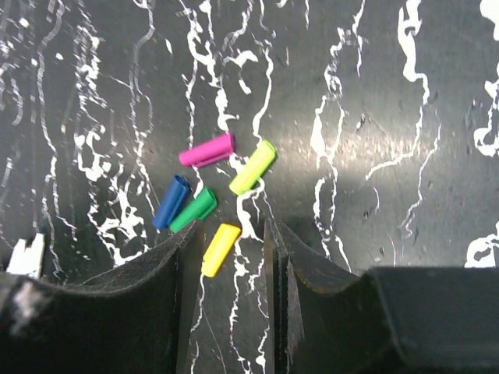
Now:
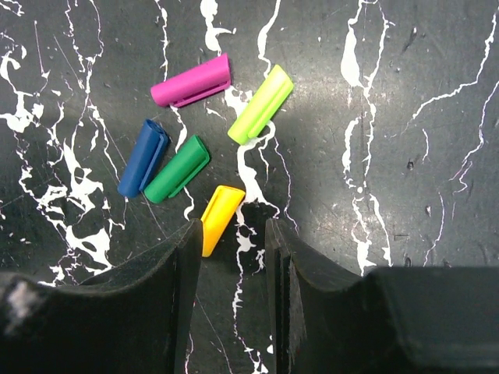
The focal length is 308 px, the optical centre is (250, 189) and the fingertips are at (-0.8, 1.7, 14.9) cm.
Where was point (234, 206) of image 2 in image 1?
[233, 239]
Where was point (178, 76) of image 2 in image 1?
[198, 147]
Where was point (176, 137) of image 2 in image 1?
[195, 188]
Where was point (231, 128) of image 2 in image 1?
[232, 183]
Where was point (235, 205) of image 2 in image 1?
[234, 238]
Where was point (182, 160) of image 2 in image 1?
[197, 204]
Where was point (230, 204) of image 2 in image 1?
[230, 238]
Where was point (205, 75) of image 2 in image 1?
[216, 146]
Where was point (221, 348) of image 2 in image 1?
[220, 356]
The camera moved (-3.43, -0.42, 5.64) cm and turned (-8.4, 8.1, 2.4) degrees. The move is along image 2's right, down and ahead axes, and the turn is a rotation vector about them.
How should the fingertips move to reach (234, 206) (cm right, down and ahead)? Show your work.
Match in image 1: (233, 239)
Lens distortion: small
Without the rotation = (233, 239) rotated by (8.4, -8.1, -2.4) degrees = (190, 195)
Parallax in x = 190 − 234 = -44 px
Pixels from centre = 190 − 250 = -60 px
Depth = (focal length × move right − pixels from centre × move ahead) / parallax = (308 × (-3.43) − (-60) × 5.64) / (-44) = (-1056.44 − (-338.4)) / (-44) = -718.04 / (-44) = 16.3 cm
Right of the camera = (x − centre x) × depth / focal length = (234 − 250) × 16.3 / 308 = -0.8 cm
Down from the camera = (y − centre y) × depth / focal length = (206 − 189) × 16.3 / 308 = 0.9 cm
From the fingertips = (right, down, depth) − fingertips = (-0.8, 0.9, 16.3) − (-0.8, 1.7, 14.9) = (0.0, -0.8, 1.4) cm
If I closed now, would that point be between the fingertips? no
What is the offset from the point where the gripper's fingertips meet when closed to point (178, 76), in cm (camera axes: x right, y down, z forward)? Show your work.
Match in image 1: (198, 147)
Lens distortion: small
Without the rotation = (198, 147) rotated by (8.4, -8.1, -2.4) degrees = (146, 101)
Parallax in x = 146 − 178 = -32 px
Pixels from centre = 146 − 250 = -104 px
Depth = (focal length × move right − pixels from centre × move ahead) / parallax = (308 × (-3.43) − (-104) × 5.64) / (-32) = (-1056.44 − (-586.56)) / (-32) = -469.88 / (-32) = 14.7 cm
Right of the camera = (x − centre x) × depth / focal length = (178 − 250) × 14.7 / 308 = -3.4 cm
Down from the camera = (y − centre y) × depth / focal length = (76 − 189) × 14.7 / 308 = -5.4 cm
From the fingertips = (right, down, depth) − fingertips = (-3.4, -5.4, 14.7) − (-0.8, 1.7, 14.9) = (-2.6, -7.1, -0.2) cm
If I closed now, would that point be between the fingertips? no
